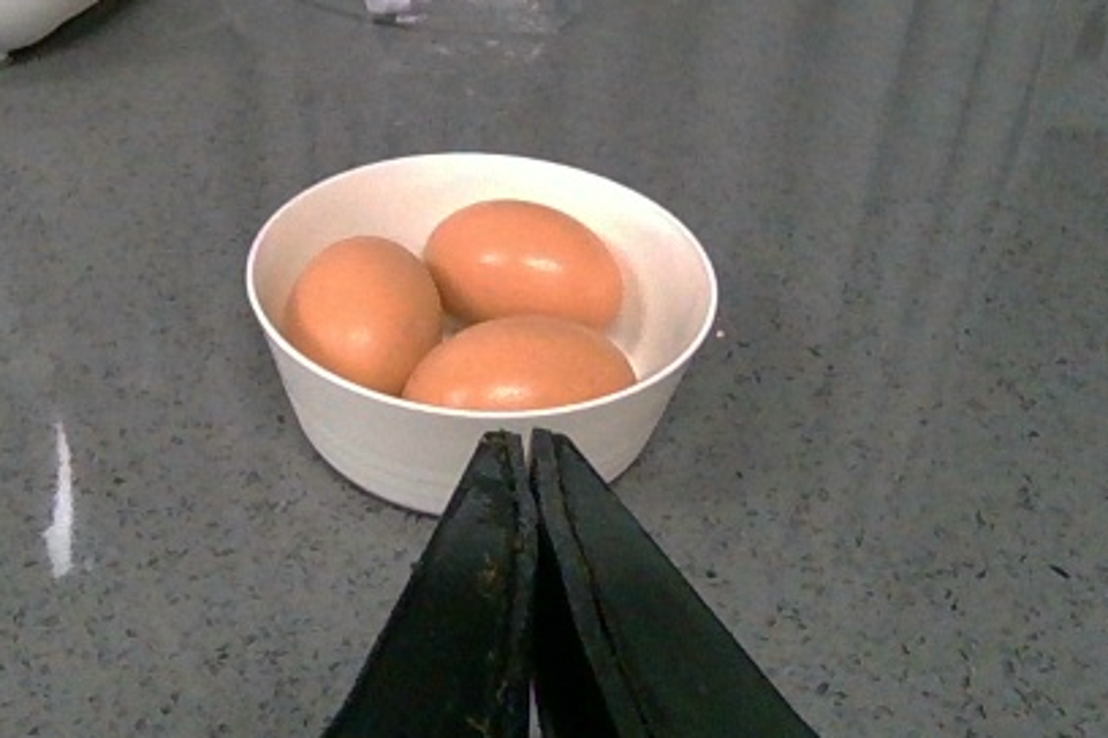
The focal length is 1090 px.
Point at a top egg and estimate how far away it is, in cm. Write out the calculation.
Location: (503, 256)
Endpoints: (424, 256), (616, 268)
Apparent size = sqrt((616 - 424)^2 + (268 - 256)^2) = 192 px
True size ≈ 5.3 cm
Distance = focal length * true size / apparent size = 1090 * 5.3 / 192 = 30.1 cm
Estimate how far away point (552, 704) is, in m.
0.08
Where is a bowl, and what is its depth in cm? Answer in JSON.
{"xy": [400, 451], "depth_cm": 23.9}
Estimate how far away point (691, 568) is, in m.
0.25
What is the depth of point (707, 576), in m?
0.25
